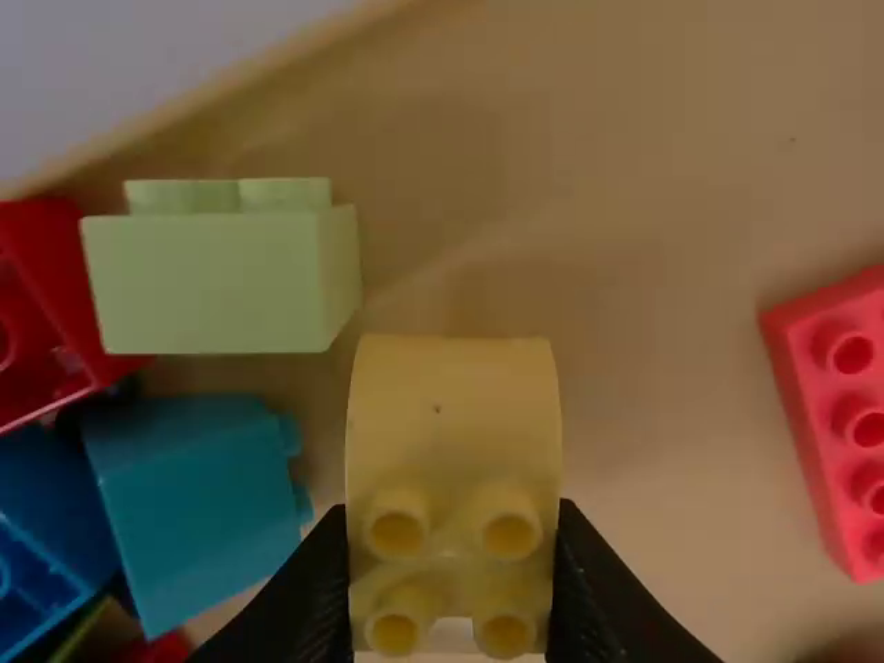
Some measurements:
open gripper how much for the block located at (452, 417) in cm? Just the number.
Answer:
3.1
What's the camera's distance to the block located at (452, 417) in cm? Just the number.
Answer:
8.1
